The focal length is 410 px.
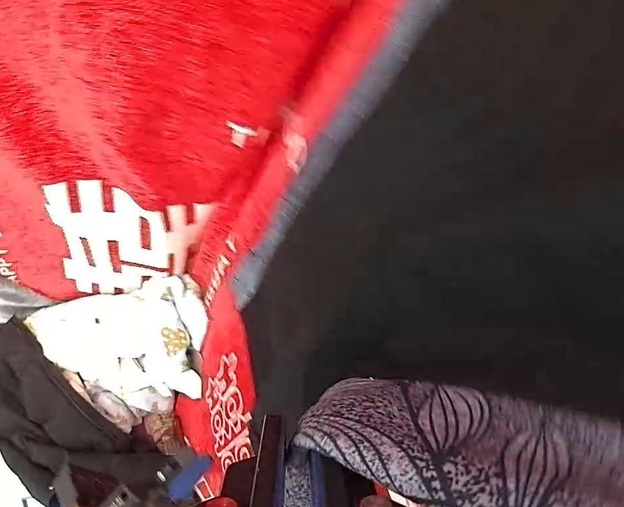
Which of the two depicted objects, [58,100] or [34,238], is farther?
[34,238]

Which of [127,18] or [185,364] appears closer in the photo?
[127,18]

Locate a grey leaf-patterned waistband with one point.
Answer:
(533, 456)

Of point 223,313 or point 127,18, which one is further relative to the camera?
point 223,313

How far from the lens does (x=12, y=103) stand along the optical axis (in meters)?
0.346

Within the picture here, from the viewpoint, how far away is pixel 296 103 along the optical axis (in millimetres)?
396

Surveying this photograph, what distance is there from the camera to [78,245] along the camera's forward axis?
0.607 m

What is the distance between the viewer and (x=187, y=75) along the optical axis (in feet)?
1.124

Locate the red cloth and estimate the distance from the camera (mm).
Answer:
[119,39], 297 mm

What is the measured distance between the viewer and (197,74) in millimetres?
341

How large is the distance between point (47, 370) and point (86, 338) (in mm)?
133

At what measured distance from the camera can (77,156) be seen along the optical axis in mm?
440

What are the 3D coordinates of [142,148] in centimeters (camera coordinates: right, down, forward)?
(-19.0, -12.7, 43.0)

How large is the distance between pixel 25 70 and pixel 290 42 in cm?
26.9

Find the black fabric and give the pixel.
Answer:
(533, 204)

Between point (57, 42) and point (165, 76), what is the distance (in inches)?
4.55

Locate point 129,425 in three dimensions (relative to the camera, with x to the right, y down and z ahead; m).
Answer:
(-0.408, 0.370, 0.778)

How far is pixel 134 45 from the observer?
305mm

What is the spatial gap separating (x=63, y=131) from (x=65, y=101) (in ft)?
0.180

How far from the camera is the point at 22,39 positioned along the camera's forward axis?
0.906 feet
